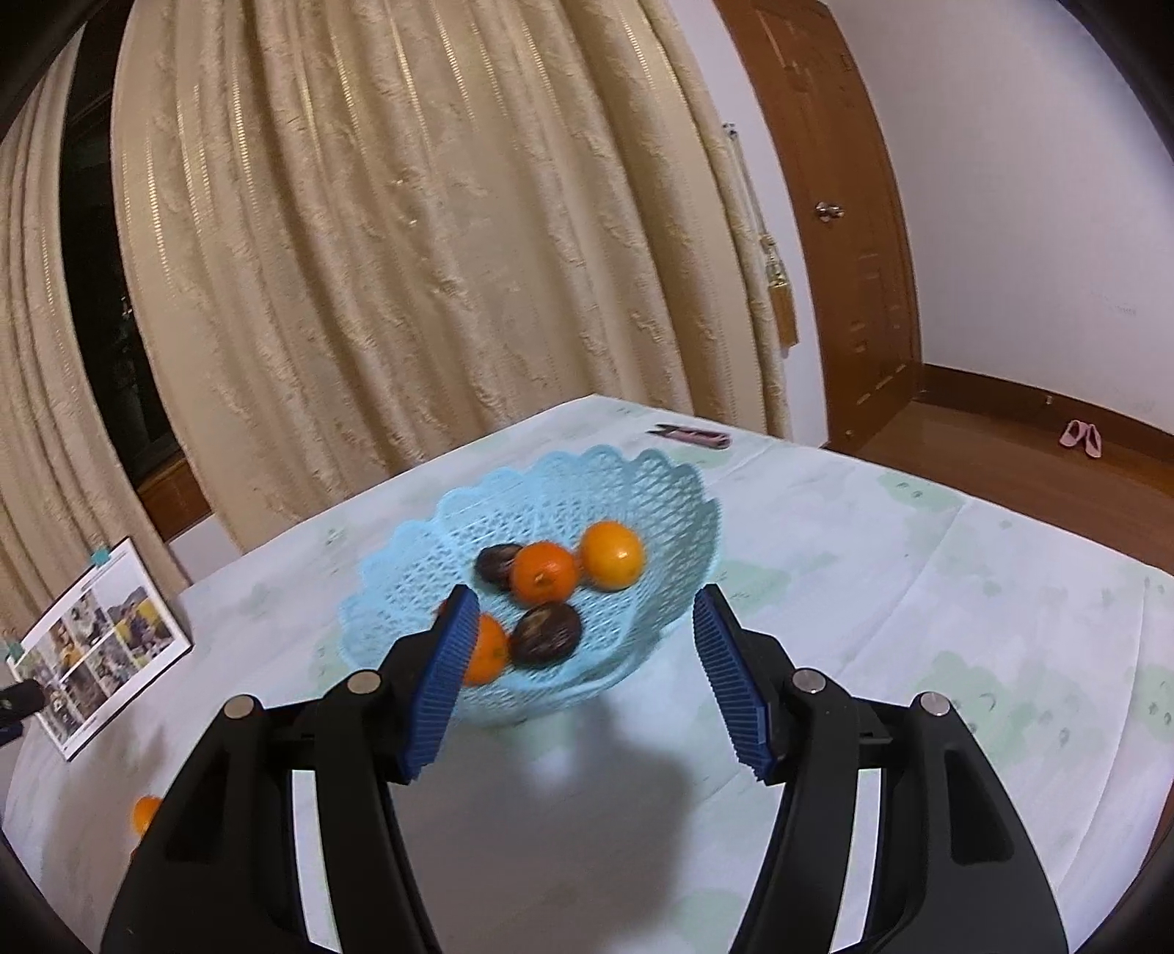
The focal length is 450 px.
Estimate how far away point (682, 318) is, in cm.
88.8
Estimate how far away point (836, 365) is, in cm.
138.4
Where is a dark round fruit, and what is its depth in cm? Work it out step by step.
Position in the image: (548, 634)
Opposite edges: (509, 642), (582, 627)
Span in the image = sqrt((582 - 509)^2 + (642 - 627)^2) = 75 px
Physical span: about 3.7 cm
Distance = focal length * physical span / span in the image = 450 * 3.7 / 75 = 22.2 cm
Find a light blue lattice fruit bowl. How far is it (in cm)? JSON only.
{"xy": [552, 501], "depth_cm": 32.5}
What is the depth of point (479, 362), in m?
0.689
